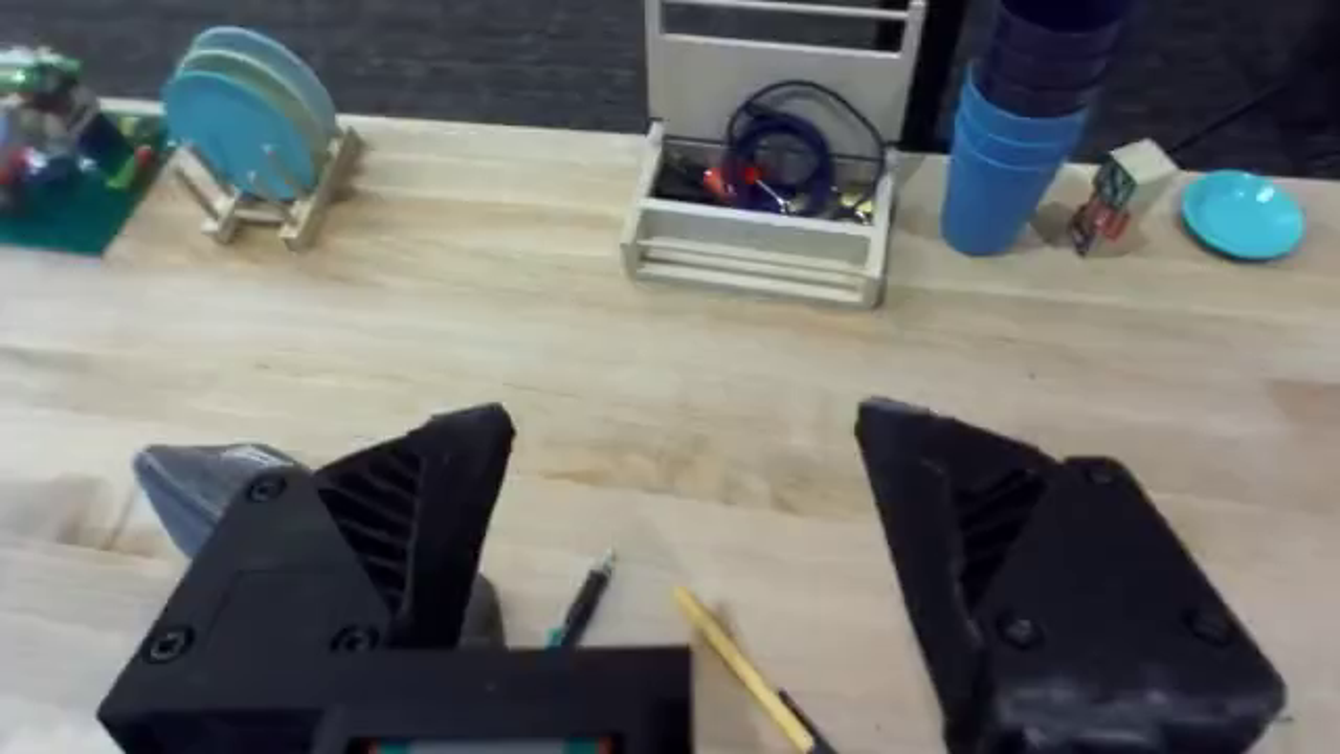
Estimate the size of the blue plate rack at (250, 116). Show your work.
Real span ~ 16.0 cm
Opposite edges: (206, 226), (294, 52)
Span in pixels = sqrt((294 - 206)**2 + (226 - 52)**2) = 195 px
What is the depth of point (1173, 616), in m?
0.110
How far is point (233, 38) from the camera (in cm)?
56.4
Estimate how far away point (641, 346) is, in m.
0.546
